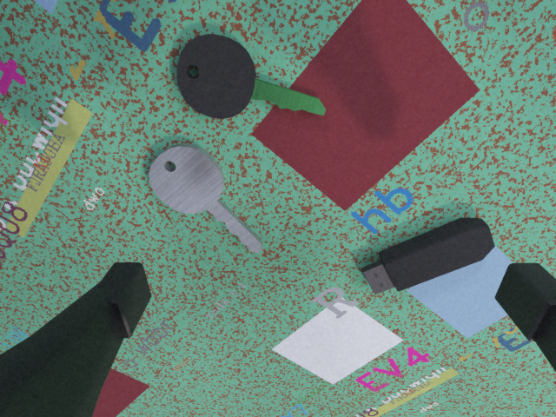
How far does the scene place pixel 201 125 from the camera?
107 mm

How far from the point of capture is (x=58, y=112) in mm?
105

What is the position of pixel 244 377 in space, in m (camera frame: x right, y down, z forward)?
(-0.018, 0.093, 0.174)

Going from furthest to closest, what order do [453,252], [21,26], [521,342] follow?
[521,342] → [453,252] → [21,26]

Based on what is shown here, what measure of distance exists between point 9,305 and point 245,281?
0.11 m

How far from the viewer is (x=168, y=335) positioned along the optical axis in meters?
0.16

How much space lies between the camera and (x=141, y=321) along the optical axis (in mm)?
154

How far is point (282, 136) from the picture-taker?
10.8cm

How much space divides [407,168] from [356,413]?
0.16m

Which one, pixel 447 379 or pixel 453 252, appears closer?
pixel 453 252

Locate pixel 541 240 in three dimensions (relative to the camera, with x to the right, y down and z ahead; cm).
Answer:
(10.6, 1.3, 12.7)

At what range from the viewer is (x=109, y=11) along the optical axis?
0.299 ft

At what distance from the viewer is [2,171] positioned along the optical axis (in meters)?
0.12

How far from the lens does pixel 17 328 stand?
0.16 meters

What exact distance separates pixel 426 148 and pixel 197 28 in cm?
8.4

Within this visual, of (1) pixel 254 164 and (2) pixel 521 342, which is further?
(2) pixel 521 342

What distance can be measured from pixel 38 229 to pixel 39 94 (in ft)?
0.18
